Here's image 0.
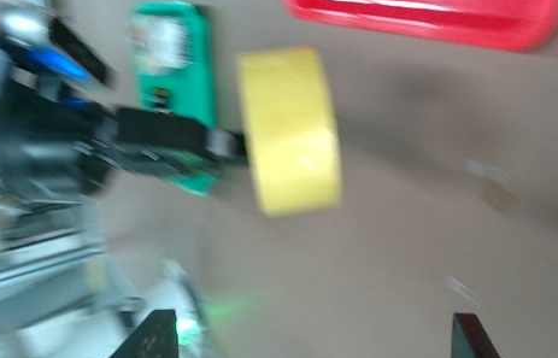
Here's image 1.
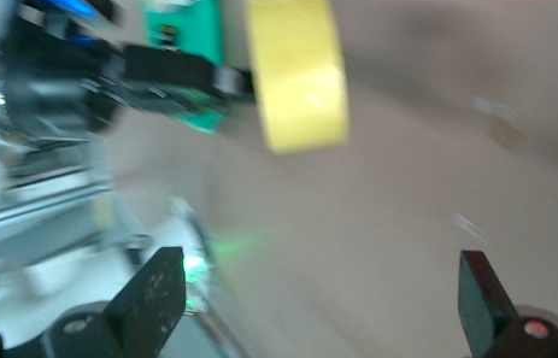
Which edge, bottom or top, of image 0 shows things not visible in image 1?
top

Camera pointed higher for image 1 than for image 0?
no

